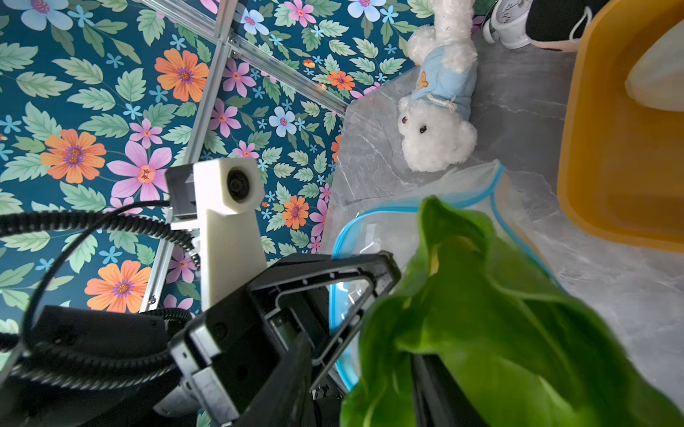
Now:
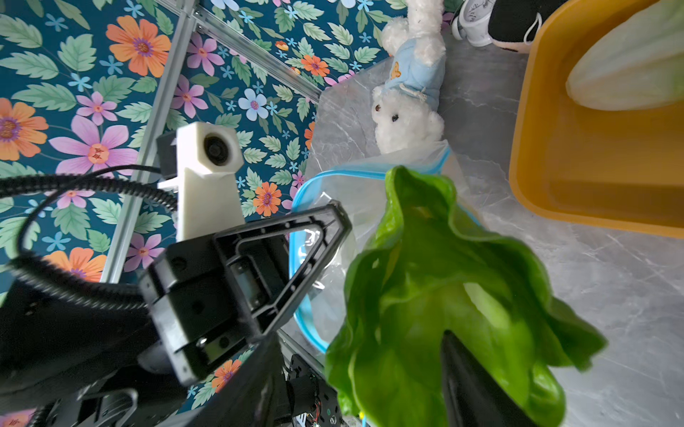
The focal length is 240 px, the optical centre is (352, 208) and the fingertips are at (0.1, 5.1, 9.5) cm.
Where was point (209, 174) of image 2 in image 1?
[231, 214]
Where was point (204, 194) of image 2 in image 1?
[227, 236]
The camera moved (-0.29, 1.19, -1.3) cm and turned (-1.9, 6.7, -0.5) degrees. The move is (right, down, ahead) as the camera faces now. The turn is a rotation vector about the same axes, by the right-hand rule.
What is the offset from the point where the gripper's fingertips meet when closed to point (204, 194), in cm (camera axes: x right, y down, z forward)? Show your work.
Same point in image 1: (227, 236)
Lens distortion: small, but non-square pixels can throw off triangulation
Depth ≈ 16.0 cm
Right of the camera = (x - centre x) * depth / focal length = (204 - 352) * 16.0 / 240 = -9.9 cm
Down from the camera = (y - centre y) * depth / focal length = (194 - 208) * 16.0 / 240 = -0.9 cm
Offset = (right, down, depth) - fingertips = (-9.9, -0.9, 16.0) - (0.1, 5.1, 9.5) = (-10.0, -6.0, 6.5) cm
Between the fingers? no
